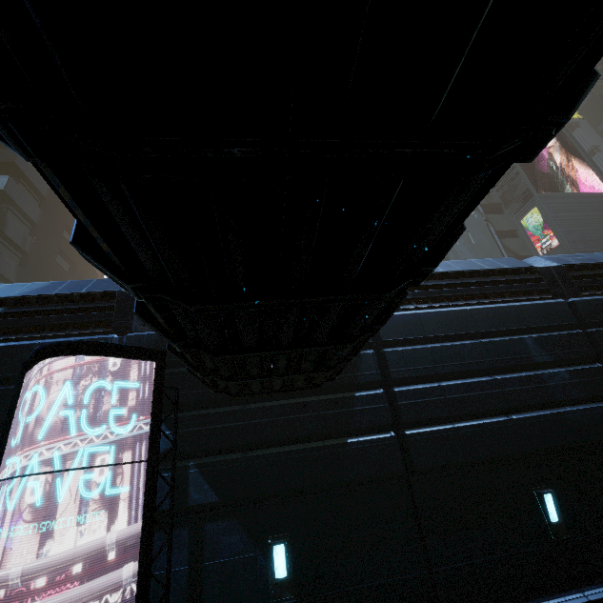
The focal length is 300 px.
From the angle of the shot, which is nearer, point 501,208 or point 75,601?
point 75,601

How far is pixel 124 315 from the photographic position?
762 cm

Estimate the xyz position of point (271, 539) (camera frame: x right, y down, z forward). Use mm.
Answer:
(-551, 4465, 5714)

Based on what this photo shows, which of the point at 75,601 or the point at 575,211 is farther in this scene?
the point at 575,211

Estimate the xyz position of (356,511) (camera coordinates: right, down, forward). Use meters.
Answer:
(1.10, 4.17, 6.07)

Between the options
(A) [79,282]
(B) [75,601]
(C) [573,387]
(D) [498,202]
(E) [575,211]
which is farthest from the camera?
(D) [498,202]

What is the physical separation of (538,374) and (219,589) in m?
8.33

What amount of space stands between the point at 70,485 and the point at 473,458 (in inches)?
315

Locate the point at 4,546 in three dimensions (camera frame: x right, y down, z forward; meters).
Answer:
(-5.15, 4.25, 5.29)

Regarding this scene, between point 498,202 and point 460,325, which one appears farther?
point 498,202

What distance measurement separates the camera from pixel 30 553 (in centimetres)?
528

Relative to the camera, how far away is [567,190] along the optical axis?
34271 mm

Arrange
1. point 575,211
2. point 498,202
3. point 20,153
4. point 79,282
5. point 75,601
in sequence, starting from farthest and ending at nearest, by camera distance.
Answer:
point 498,202 > point 575,211 > point 79,282 > point 75,601 > point 20,153

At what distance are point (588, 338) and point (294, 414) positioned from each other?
8.35 metres

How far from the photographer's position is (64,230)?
97.5 ft

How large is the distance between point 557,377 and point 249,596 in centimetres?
833

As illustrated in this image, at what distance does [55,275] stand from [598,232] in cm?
4857

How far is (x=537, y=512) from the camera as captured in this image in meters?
6.40

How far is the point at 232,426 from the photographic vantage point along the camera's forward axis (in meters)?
6.34

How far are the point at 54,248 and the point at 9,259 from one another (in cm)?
578

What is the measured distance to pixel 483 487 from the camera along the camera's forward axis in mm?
6508

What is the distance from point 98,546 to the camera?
5.42 meters

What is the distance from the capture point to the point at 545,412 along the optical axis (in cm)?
719
